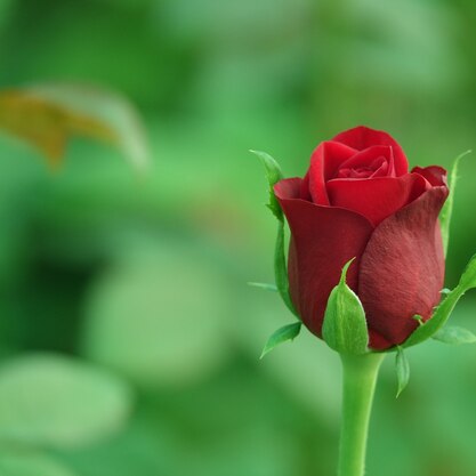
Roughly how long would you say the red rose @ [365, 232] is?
Approx. 53mm
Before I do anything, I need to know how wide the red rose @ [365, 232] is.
Approx. 36mm
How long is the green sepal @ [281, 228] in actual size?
Approx. 42mm
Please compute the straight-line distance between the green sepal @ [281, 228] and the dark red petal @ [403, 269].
Approx. 32mm
